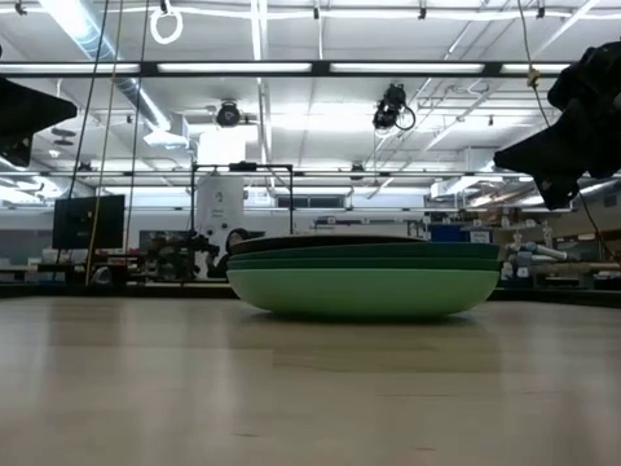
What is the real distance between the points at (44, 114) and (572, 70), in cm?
49.4
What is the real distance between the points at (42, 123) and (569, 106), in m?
0.48
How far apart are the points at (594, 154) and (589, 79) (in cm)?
8.5
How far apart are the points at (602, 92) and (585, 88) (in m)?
0.01
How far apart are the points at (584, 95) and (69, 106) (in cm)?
48.8
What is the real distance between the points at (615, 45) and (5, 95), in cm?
55.0
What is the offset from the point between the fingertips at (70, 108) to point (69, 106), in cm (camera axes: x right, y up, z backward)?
0.1, 0.0, 0.6
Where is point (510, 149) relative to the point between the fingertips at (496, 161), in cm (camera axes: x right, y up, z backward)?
0.9, 1.0, 0.8
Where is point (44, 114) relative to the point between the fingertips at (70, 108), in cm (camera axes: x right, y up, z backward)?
-1.8, -1.0, 1.3
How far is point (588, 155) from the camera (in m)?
0.36
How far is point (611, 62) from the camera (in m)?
0.33
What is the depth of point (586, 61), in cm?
39.2
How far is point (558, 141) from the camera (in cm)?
38.2
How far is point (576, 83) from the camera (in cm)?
40.3
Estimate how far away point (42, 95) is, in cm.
38.8
